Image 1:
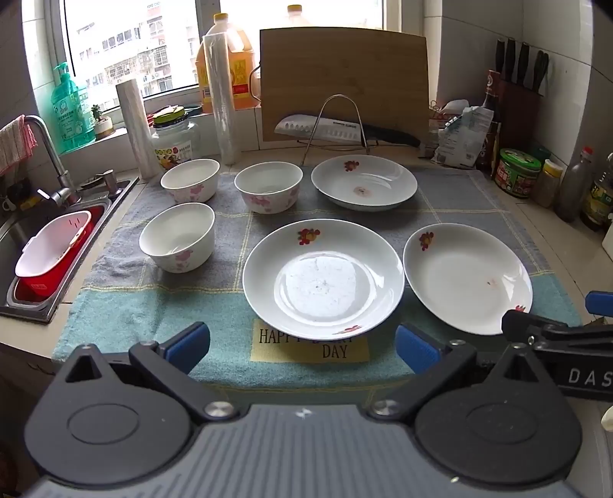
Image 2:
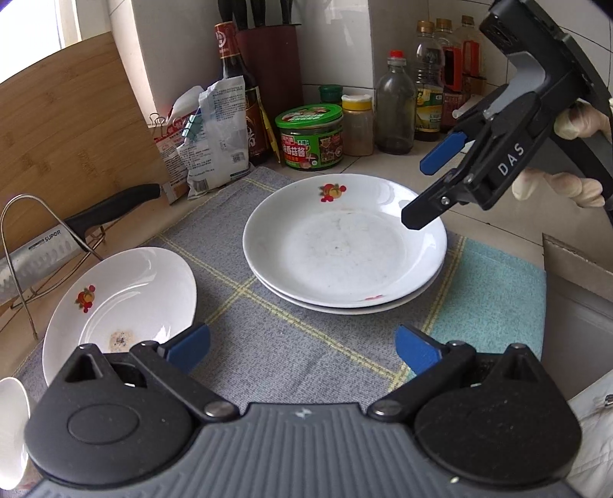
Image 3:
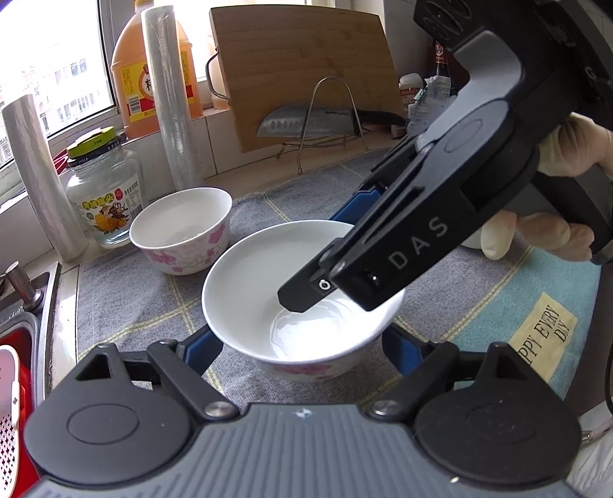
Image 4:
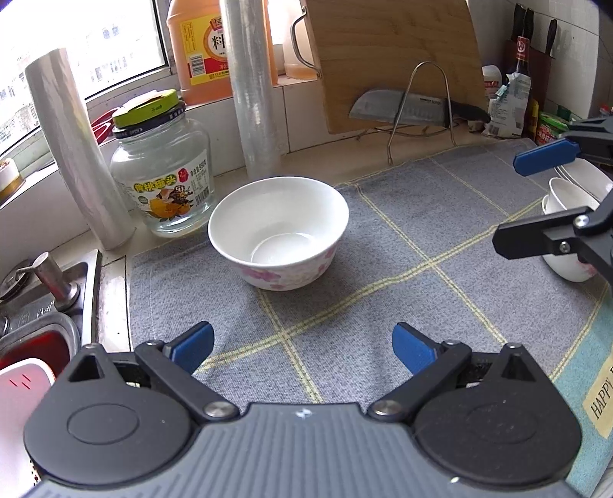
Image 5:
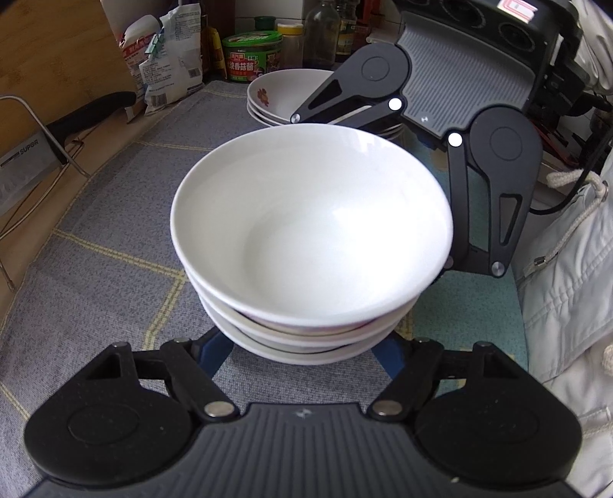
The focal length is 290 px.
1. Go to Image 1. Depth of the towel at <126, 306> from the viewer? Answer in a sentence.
The towel at <126, 306> sits about 0.322 m away.
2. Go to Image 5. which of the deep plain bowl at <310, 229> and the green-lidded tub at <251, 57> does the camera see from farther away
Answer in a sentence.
The green-lidded tub is farther.
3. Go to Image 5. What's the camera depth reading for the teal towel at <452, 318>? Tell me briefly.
0.182 m or so.
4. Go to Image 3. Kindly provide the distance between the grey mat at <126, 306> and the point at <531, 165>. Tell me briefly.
Roughly 0.313 m in a straight line.
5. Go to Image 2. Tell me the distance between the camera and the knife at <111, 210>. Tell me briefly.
Maybe 0.275 m.
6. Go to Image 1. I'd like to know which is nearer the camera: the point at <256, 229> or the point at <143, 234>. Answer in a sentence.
The point at <143, 234> is in front.
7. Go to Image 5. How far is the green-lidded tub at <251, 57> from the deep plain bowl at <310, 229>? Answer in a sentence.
That's roughly 0.383 m.
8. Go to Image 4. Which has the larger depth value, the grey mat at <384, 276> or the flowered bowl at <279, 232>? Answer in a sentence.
The flowered bowl lies farther out.
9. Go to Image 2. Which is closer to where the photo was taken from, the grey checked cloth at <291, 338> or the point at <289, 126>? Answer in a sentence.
That's the grey checked cloth at <291, 338>.
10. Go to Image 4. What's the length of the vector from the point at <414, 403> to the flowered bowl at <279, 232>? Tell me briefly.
Roughly 0.226 m in a straight line.
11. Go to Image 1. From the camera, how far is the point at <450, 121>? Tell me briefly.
About 0.507 m from the camera.
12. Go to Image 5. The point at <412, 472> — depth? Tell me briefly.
Maybe 0.039 m.
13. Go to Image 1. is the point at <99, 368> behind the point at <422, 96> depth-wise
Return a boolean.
false
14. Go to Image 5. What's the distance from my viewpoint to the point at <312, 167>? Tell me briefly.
Estimated at 0.145 m.
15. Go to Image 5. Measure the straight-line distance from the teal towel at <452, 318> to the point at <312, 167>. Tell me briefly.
Approximately 0.142 m.
